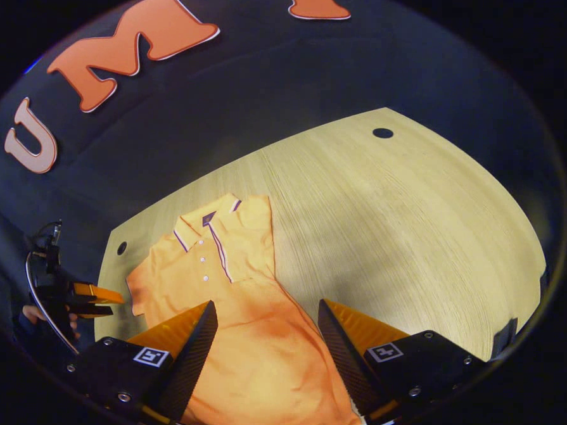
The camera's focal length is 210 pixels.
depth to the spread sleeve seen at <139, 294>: 32.7 centimetres
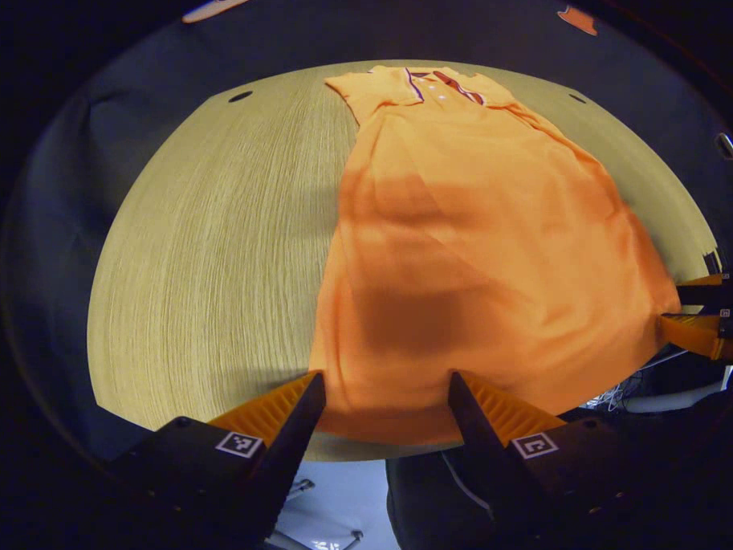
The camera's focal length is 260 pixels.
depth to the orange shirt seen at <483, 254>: 16.9 centimetres
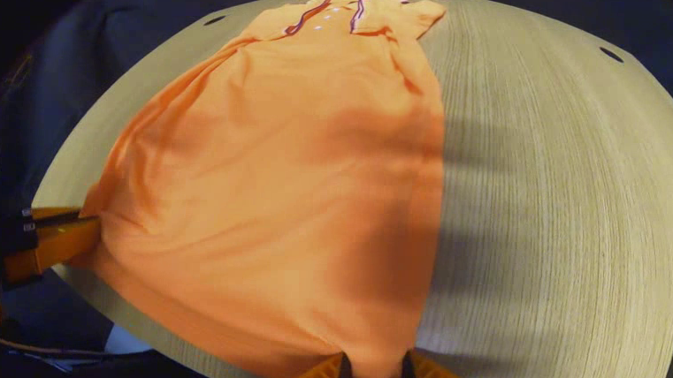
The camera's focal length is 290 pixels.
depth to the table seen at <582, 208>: 13.0 centimetres
